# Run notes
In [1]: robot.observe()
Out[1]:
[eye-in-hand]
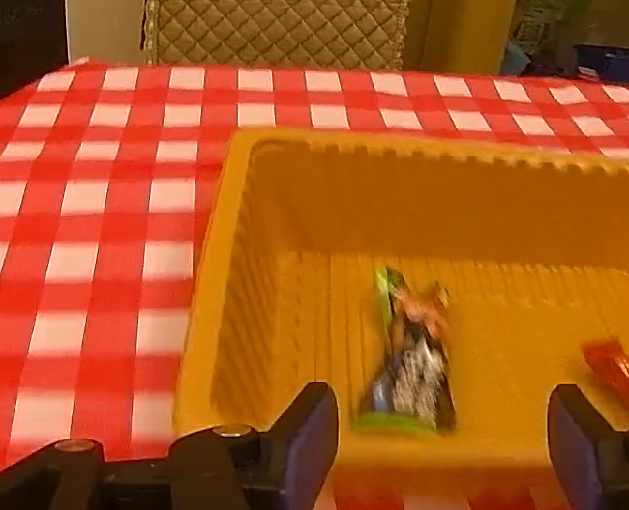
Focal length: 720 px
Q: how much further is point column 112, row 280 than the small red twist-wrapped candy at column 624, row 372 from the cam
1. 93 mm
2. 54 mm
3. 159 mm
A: 2
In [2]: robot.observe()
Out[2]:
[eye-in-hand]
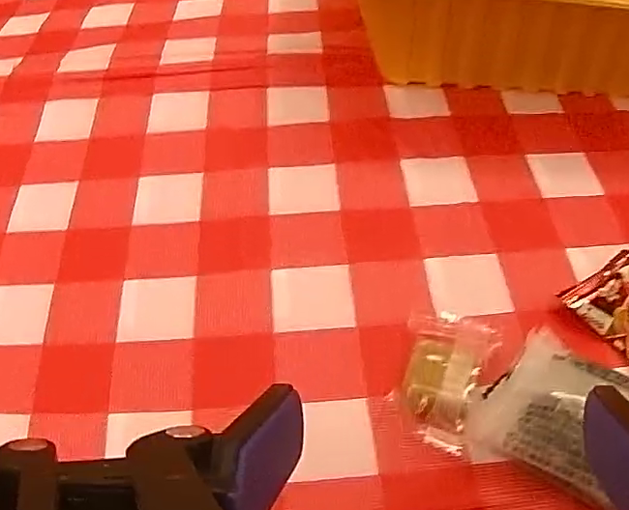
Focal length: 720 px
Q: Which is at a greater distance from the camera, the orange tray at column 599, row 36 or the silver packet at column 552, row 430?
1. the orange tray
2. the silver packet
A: 1
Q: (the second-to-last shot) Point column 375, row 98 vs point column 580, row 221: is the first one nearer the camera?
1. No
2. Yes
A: 1
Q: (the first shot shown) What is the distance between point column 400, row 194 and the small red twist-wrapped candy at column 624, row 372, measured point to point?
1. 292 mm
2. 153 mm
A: 2
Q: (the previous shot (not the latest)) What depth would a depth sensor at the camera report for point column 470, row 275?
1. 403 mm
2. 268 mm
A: 1
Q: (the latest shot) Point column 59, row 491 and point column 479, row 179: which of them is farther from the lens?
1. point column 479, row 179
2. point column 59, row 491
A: 1
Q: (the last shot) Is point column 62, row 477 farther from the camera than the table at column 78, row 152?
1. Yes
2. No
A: 2
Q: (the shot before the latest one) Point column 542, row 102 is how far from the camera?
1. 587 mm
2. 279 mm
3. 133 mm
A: 1
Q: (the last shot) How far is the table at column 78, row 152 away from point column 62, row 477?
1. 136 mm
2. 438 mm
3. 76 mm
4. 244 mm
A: 4
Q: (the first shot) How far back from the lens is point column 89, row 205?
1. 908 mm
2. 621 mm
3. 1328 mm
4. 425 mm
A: 4
